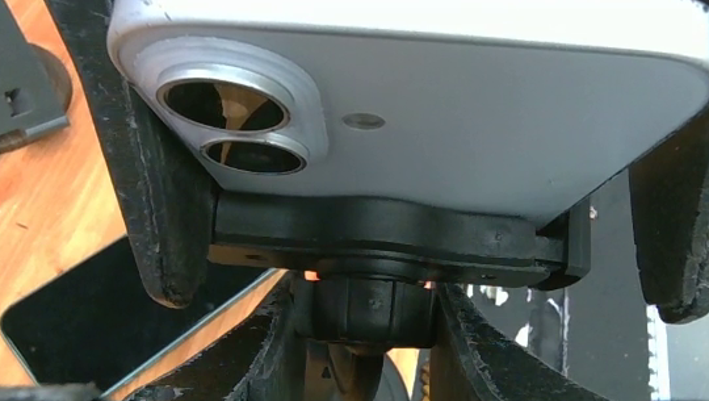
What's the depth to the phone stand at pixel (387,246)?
4.2 inches
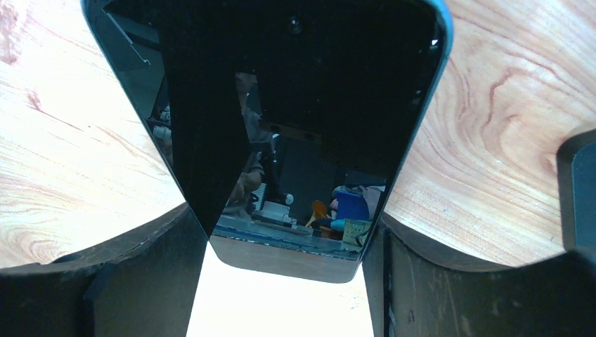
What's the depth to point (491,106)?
5.0 inches
